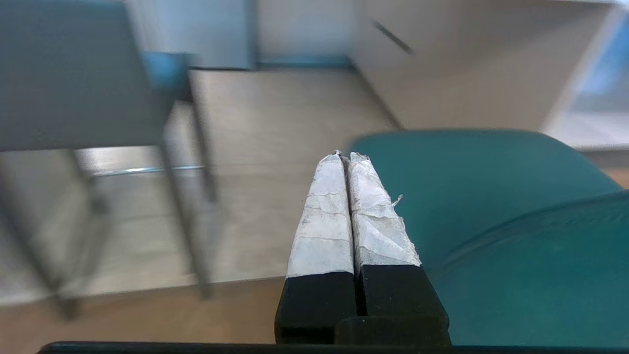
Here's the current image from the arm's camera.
(1) What's the depth of the point at <140, 138> in this frame? Tell me briefly.
Solution: 603 mm or so.
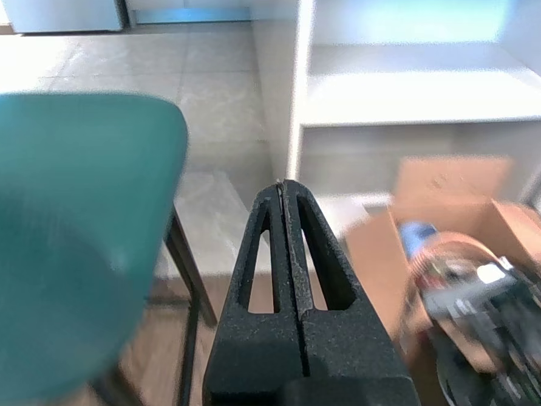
(2) What's the depth of the point at <226, 118> in this frame? Tell me briefly.
Solution: 1660 mm or so.
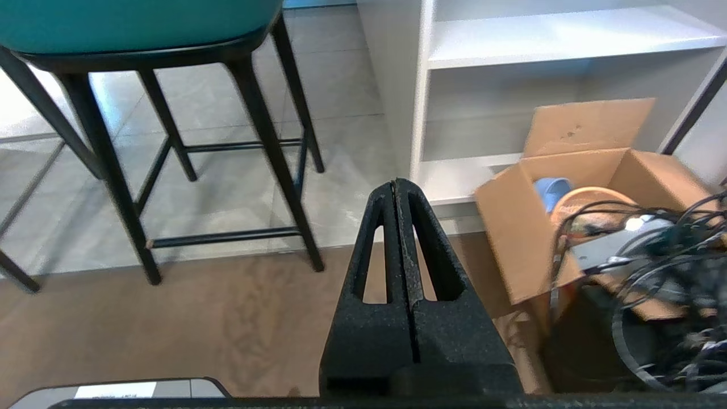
(3) What's the depth of the point at <427, 183> in this frame? Tell me briefly.
Solution: 931 mm or so.
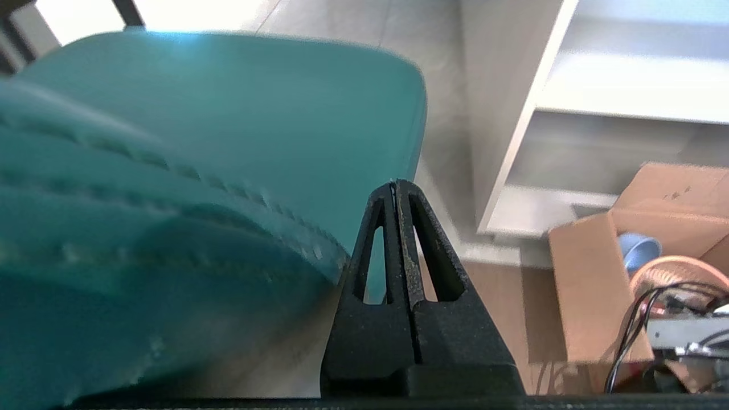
(4) What's the depth of the point at <545, 191> in this frame? Tell me briefly.
Solution: 954 mm or so.
